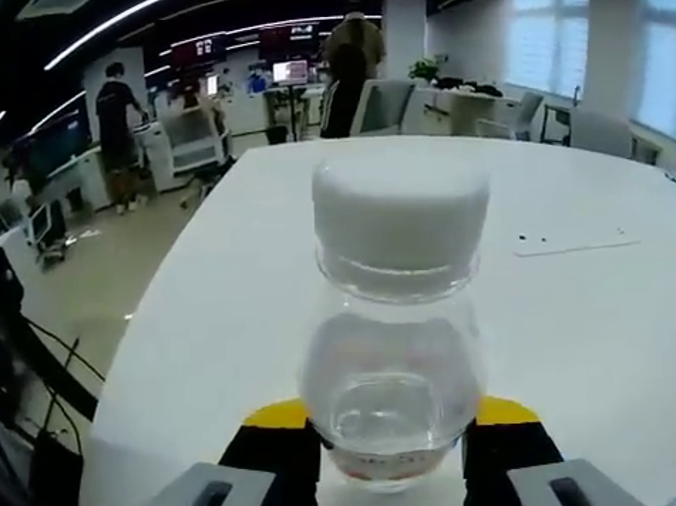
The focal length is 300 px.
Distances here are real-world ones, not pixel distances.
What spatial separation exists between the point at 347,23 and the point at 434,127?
166.9 centimetres

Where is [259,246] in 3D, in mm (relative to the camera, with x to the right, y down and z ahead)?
(-97, -8, 362)

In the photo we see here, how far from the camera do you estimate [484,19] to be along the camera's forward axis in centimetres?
325.8

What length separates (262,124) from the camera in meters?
4.501

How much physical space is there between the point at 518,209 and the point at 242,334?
41.2 cm

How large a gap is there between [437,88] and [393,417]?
11.237 ft

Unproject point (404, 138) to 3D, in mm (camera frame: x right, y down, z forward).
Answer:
(173, -315, 767)

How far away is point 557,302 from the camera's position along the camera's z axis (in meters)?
0.236

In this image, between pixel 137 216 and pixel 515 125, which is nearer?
pixel 515 125

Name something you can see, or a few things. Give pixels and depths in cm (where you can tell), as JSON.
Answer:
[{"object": "clear water bottle", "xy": [390, 370]}, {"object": "paper sheet", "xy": [567, 240], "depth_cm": 32.0}, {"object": "white cap", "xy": [402, 221]}]

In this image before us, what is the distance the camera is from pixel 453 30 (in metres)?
4.233

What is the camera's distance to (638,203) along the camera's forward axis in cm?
42.2

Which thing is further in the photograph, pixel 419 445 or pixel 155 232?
pixel 155 232

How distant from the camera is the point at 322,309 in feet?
0.871

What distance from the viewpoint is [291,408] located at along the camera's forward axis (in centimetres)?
9.5

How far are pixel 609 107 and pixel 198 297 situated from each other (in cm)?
329.0

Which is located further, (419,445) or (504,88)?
(504,88)

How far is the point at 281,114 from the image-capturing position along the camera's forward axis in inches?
175.00
